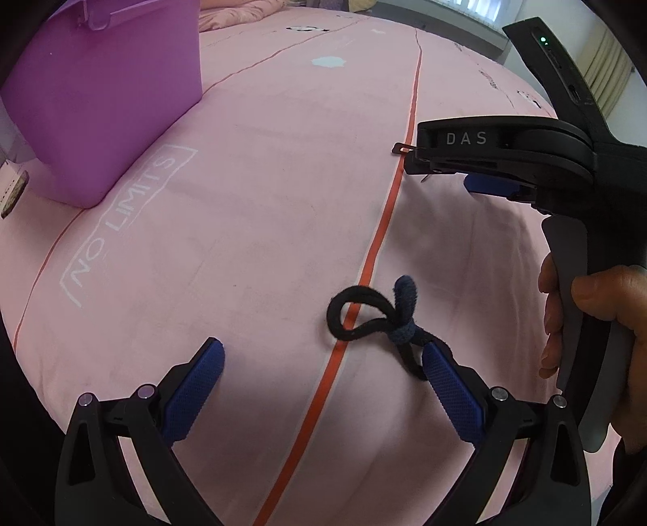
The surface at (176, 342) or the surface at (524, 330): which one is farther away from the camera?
The surface at (524, 330) is the more distant one.
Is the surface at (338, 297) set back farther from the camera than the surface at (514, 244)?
no
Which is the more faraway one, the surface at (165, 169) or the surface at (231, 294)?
The surface at (165, 169) lies farther out.
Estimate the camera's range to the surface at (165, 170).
The depth is 15.7 centimeters.
